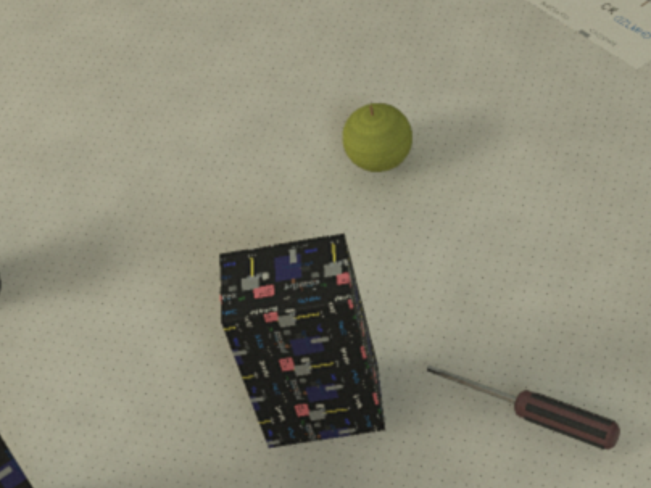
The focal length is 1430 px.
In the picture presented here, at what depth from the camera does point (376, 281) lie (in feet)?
3.873

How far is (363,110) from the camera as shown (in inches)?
48.55

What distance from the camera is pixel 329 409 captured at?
3.476 feet

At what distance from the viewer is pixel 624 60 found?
4.249 feet

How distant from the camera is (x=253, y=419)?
1.113 m
